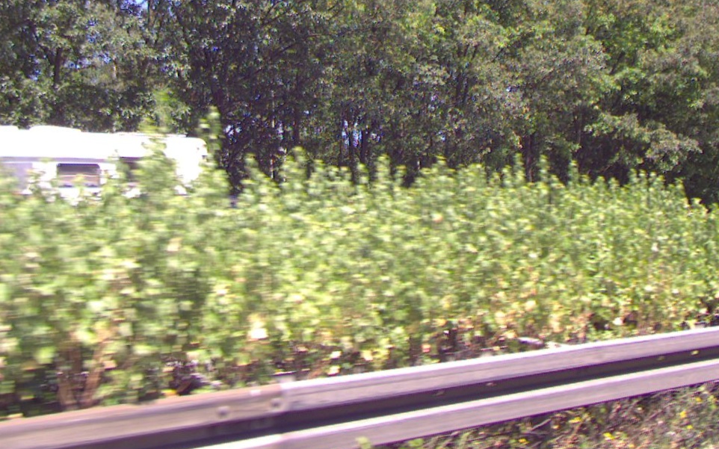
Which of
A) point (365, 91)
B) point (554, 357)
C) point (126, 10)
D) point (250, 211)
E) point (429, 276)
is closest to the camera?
point (250, 211)

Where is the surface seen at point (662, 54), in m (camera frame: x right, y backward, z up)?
(16.64, -42.76, 9.09)

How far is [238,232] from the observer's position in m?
2.78

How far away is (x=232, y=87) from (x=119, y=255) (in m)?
28.0

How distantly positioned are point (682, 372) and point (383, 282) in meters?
2.03

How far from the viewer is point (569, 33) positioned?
39.1m

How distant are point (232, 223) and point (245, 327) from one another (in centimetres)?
40

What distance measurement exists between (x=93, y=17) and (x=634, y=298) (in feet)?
79.9

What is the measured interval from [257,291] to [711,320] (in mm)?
3805

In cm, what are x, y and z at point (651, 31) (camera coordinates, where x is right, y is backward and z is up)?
(1666, -4428, 1075)

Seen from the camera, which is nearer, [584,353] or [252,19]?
[584,353]

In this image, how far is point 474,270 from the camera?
12.5 ft

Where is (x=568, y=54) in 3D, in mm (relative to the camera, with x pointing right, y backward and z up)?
(10510, -38645, 8348)

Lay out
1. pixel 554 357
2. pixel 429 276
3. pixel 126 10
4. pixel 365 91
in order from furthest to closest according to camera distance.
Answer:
pixel 365 91
pixel 126 10
pixel 554 357
pixel 429 276

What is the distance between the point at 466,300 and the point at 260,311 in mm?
1340

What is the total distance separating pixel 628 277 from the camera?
15.9 feet

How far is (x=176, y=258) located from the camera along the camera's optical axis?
262 cm

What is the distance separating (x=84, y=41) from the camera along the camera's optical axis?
77.9 ft

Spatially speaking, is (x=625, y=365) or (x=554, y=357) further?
(x=625, y=365)

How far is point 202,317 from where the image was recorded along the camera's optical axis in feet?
9.05

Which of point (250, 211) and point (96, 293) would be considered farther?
point (250, 211)

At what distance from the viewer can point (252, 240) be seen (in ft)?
8.95

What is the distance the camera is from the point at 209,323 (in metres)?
2.90
